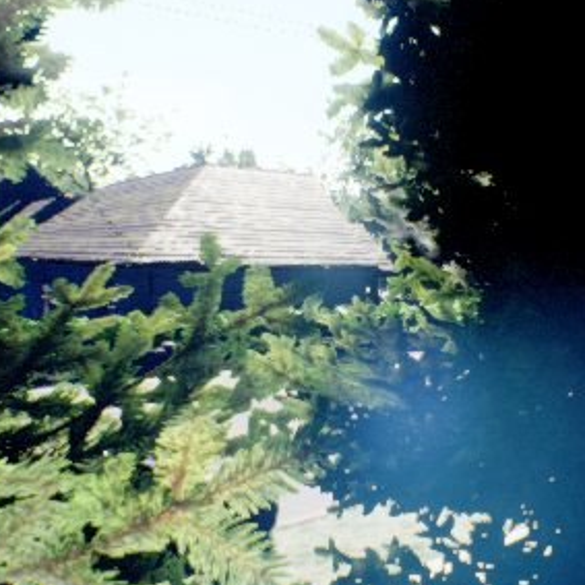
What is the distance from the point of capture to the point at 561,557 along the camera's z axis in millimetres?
4559

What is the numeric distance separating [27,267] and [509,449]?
124 ft

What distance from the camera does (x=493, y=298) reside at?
5191mm

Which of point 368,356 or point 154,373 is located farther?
point 368,356

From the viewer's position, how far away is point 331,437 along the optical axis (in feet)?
4.11

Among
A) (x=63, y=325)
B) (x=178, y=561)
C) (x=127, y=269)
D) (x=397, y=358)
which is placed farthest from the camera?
(x=127, y=269)

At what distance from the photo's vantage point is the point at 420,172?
4918 mm

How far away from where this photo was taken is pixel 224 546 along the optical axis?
1.29 m

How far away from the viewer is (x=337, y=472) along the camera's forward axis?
4.58 m

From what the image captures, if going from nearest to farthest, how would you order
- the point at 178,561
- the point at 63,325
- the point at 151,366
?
the point at 63,325, the point at 178,561, the point at 151,366

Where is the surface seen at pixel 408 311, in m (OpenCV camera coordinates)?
(5.01, 0.80, 27.71)

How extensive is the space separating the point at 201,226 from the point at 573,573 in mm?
23179

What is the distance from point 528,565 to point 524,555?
84 mm

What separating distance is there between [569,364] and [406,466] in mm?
1671

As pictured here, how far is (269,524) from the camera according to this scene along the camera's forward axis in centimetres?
852

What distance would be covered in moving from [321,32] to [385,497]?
13.2ft

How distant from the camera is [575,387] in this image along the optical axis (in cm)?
346

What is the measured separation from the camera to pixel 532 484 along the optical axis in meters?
3.63

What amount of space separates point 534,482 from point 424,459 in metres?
1.05

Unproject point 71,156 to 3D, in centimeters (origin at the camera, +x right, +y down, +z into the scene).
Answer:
(-81, -51, 262)

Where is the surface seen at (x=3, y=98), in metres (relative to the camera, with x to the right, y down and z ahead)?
(-0.94, -0.64, 2.35)

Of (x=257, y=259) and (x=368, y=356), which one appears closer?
(x=368, y=356)

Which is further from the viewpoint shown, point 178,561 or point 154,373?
point 178,561
